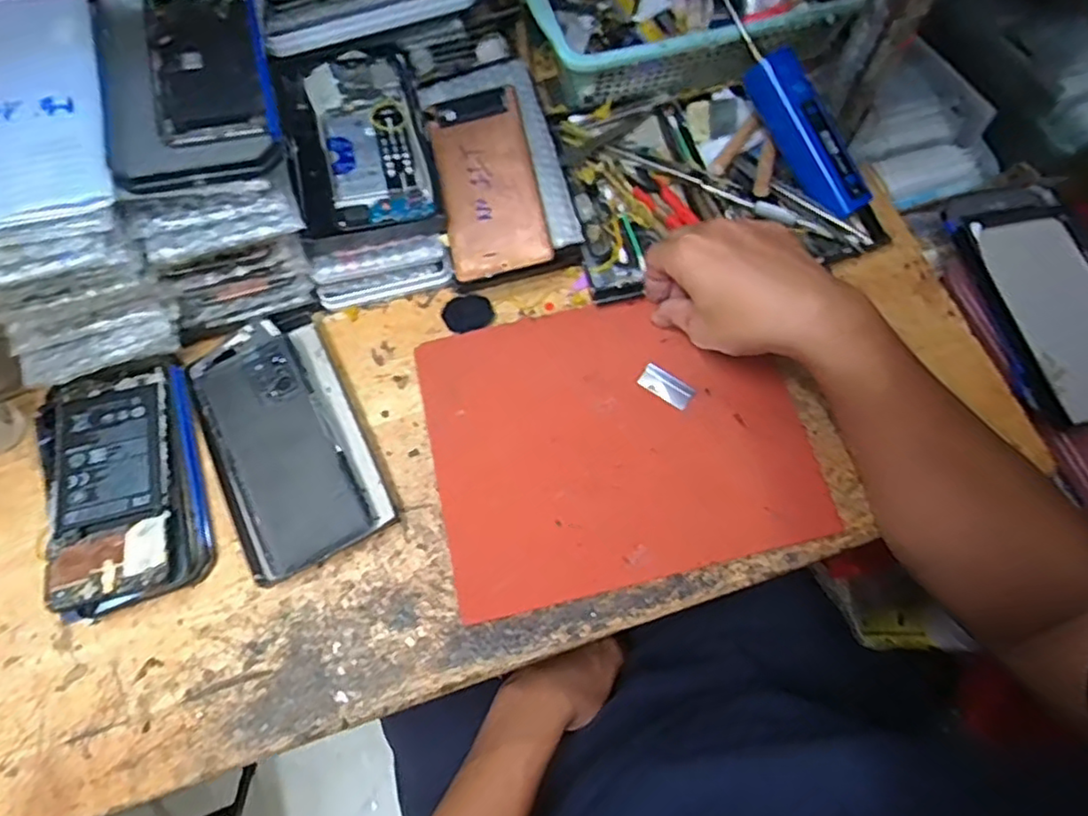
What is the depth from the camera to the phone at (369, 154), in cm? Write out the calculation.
Edge pixels: (350, 56), (392, 223)
Physical size across the line of sight ≈ 13.3 cm
Size in pixels = sqrt((392 - 350)^2 + (223 - 56)^2) = 172 px
Focal length ≈ 640 px
Distance = focal length * physical size / size in pixels = 640 * 13.3 / 172 = 49.5 cm
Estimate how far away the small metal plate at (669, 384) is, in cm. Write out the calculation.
Edge pixels: (642, 371), (690, 401)
Physical size across the line of sight ≈ 4.1 cm
Size in pixels = sqrt((690 - 642)^2 + (401 - 371)^2) = 57 px
Distance = focal length * physical size / size in pixels = 640 * 4.1 / 57 = 46.0 cm
